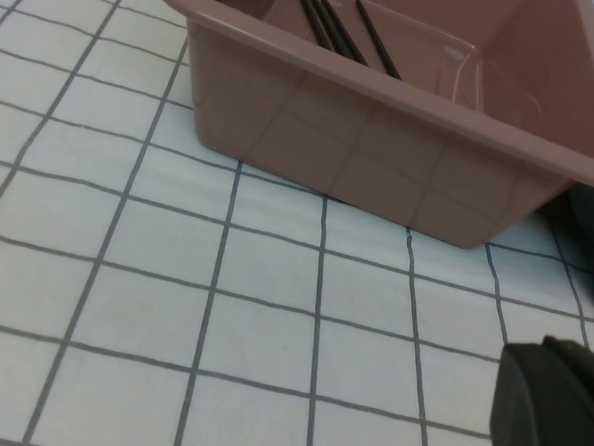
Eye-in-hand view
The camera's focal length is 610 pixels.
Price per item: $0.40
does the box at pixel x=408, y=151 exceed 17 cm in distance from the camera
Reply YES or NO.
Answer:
YES.
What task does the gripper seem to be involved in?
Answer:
Picking or placing thin dark sticks
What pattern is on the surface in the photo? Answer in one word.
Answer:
Grid
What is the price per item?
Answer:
$0.40
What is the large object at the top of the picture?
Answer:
A brownish-pink plastic bin
